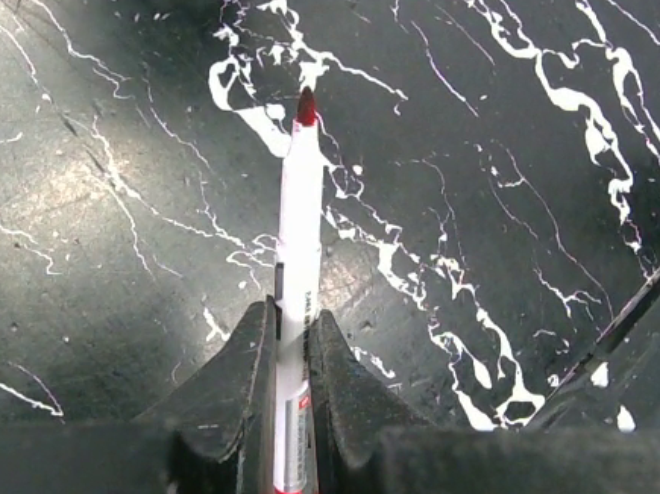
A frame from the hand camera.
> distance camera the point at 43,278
20.6 centimetres
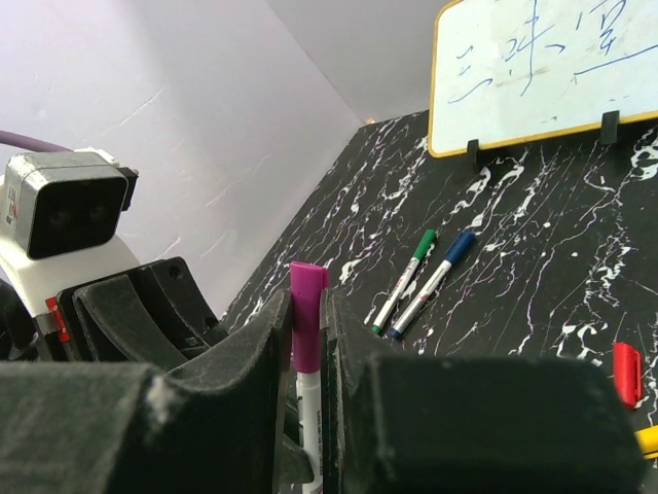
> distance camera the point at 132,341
16.7 centimetres
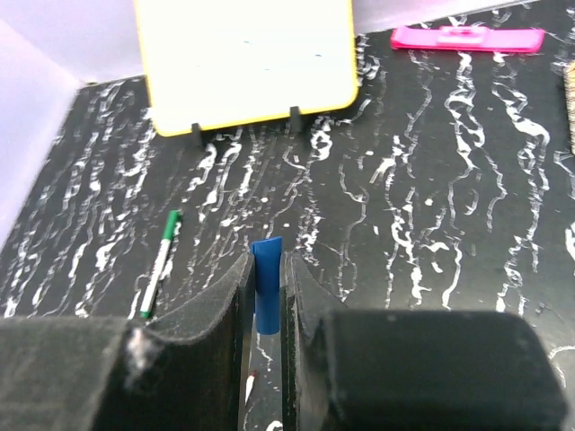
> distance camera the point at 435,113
39.1 centimetres
